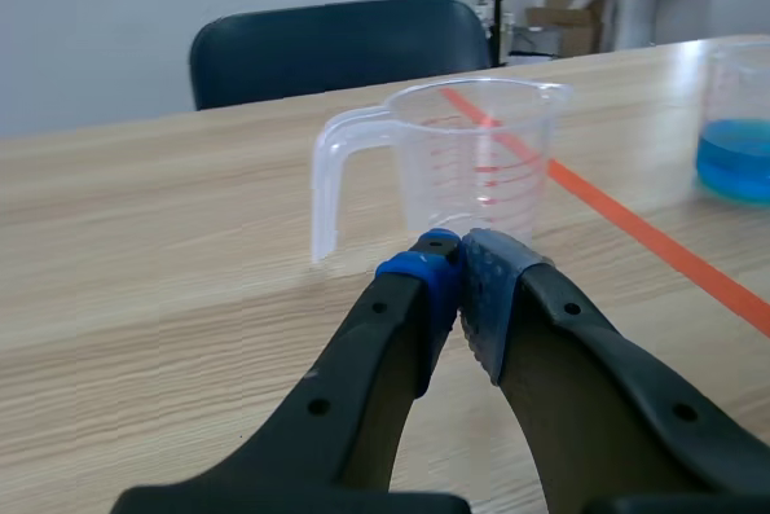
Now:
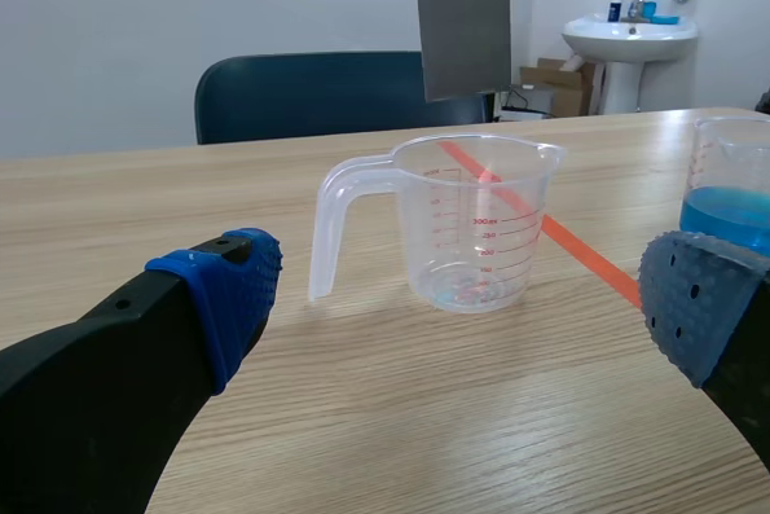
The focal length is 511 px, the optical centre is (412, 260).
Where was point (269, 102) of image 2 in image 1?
[265, 62]
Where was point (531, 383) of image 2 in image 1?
hidden
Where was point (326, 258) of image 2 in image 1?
[325, 217]
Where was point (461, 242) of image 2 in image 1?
[463, 193]
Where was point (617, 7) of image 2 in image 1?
out of view
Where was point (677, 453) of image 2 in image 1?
hidden
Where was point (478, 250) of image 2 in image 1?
[481, 200]
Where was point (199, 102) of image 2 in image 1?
[194, 67]
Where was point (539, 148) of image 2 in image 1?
[540, 88]
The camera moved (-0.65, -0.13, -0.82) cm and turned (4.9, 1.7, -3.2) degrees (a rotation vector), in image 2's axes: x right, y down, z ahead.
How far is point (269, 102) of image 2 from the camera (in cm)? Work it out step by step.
Match in image 1: (265, 62)
Lens distortion: small
Without the rotation = (265, 62) rotated by (-4.9, -1.7, 3.2) degrees = (263, 101)
Disparity in x = 263 - 269 = -6 px, too small to triangulate
Estimated depth ≈ 71.8 cm
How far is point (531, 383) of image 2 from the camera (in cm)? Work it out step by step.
Match in image 1: hidden, so can't triangulate
Estimated depth ≈ 24.6 cm
